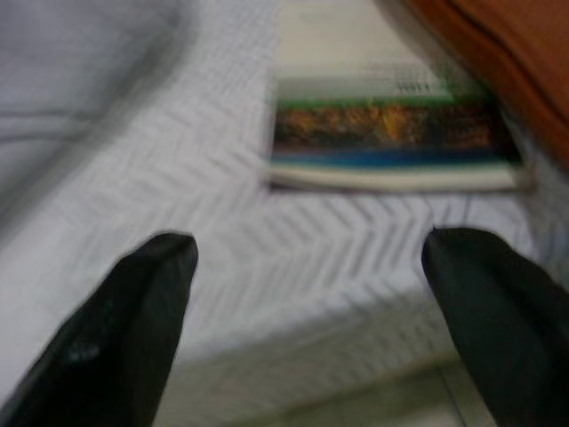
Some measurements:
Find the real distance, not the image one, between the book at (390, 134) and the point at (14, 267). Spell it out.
Thirty-two centimetres.

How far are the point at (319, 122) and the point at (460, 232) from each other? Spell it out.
Twenty-five centimetres.

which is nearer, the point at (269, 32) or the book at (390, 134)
The book at (390, 134).

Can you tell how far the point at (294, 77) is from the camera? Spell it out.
Thirty-seven centimetres.

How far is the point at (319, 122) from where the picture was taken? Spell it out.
Thirty-three centimetres.

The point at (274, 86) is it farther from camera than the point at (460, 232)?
Yes.

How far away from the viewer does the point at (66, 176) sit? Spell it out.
Twenty-nine centimetres.

